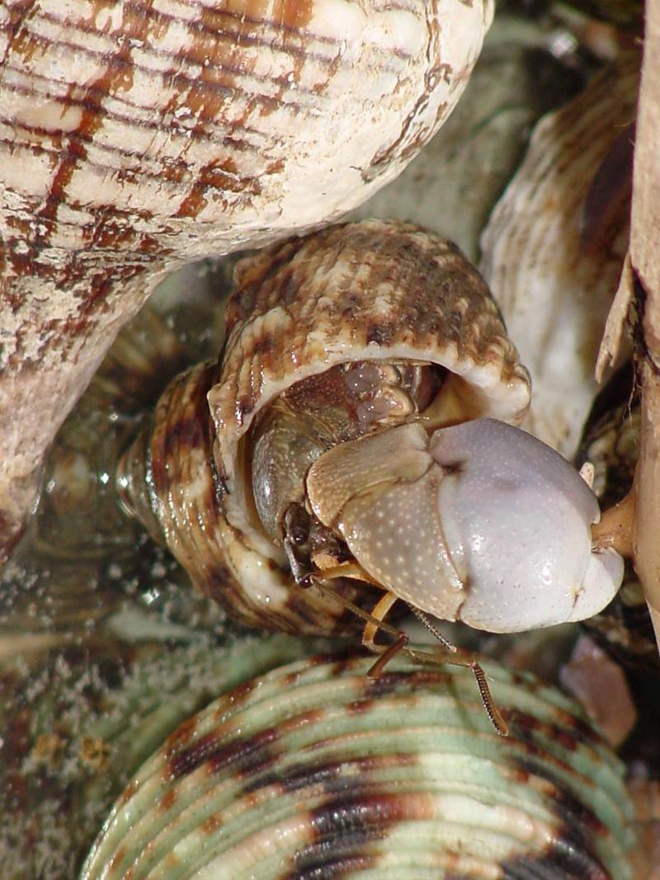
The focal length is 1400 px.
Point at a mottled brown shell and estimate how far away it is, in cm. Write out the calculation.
Pixel: (281, 351)
Opposite edges: (172, 552), (440, 238)
Apparent size = √((440 - 172)² + (552 - 238)²) = 413 px
Physical size ≈ 2.2 cm
Distance from the camera = focal length · physical size / apparent size = 1400 · 2.2 / 413 = 7.5 cm
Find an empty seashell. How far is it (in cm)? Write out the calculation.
Pixel: (565, 247)
Opposite edges: (540, 436), (621, 56)
Apparent size = √((621 - 540)² + (436 - 56)²) = 389 px
Physical size ≈ 2.4 cm
Distance from the camera = focal length · physical size / apparent size = 1400 · 2.4 / 389 = 8.6 cm
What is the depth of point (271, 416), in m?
0.08
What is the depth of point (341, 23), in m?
0.06
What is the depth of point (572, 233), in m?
0.09
